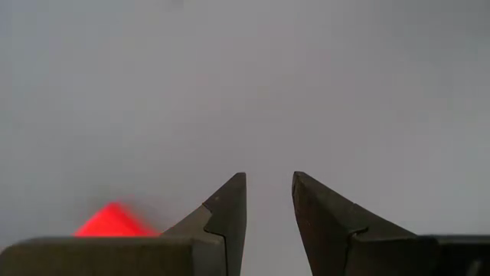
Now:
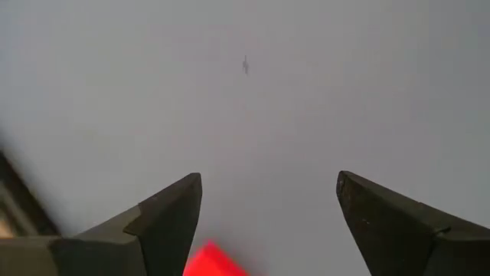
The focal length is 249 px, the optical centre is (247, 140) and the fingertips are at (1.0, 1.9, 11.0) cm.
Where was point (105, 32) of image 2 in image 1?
out of view
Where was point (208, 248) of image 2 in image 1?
[114, 207]
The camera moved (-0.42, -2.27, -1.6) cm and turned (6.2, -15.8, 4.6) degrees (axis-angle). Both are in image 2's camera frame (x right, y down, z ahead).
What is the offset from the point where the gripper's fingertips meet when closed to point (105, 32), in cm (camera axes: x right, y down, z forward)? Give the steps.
In image 1: out of view, so can't triangulate
Depth by eye: about 22.4 cm
Right of the camera: about -12.9 cm
Down from the camera: about -9.8 cm
Offset = (right, down, depth) - fingertips = (-12.9, -9.8, 22.4) - (1.0, 1.9, 11.0) = (-13.9, -11.7, 11.4) cm
Between the fingers? no
